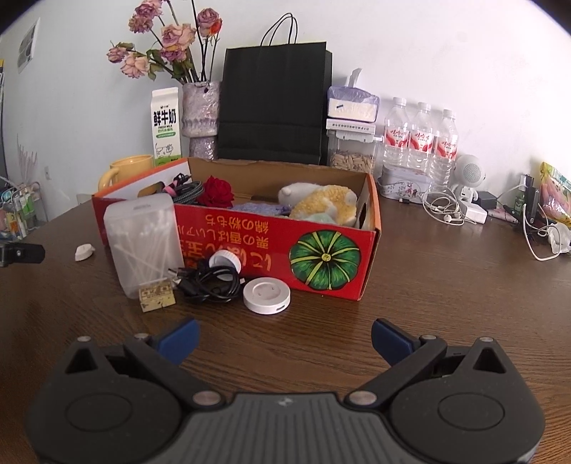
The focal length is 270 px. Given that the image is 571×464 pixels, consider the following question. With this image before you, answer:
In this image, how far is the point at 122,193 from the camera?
30.5 cm

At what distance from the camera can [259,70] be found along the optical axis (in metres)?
0.490

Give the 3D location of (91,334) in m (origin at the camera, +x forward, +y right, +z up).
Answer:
(0.171, -0.163, -0.065)

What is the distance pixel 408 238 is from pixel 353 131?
0.837 feet

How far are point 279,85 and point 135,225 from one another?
18.70 inches

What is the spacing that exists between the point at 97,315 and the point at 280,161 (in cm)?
49.3

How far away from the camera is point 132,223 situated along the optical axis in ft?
0.611

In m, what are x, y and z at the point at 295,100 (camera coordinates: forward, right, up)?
(0.496, 0.020, 0.335)

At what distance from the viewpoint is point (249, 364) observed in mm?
170

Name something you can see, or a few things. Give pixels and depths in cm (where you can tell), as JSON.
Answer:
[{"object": "red cardboard box", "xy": [271, 250], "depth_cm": 22.4}, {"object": "white round disc", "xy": [266, 295], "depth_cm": 22.0}, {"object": "white cap", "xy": [225, 258], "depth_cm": 23.4}, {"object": "plush toy", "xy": [321, 205], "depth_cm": 29.1}, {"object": "small yellow block", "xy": [157, 294], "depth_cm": 20.7}, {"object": "black cable", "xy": [210, 282]}]

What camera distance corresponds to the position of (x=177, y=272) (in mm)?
214

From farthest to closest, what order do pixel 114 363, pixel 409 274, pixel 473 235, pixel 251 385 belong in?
1. pixel 473 235
2. pixel 409 274
3. pixel 251 385
4. pixel 114 363

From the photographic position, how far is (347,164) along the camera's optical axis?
1.724ft

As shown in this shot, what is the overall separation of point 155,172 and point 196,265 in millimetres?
217

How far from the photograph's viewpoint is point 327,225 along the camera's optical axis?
0.654 ft

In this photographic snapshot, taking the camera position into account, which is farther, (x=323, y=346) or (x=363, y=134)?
(x=363, y=134)

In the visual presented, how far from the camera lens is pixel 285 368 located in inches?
6.65

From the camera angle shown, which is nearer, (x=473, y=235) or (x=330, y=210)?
(x=330, y=210)
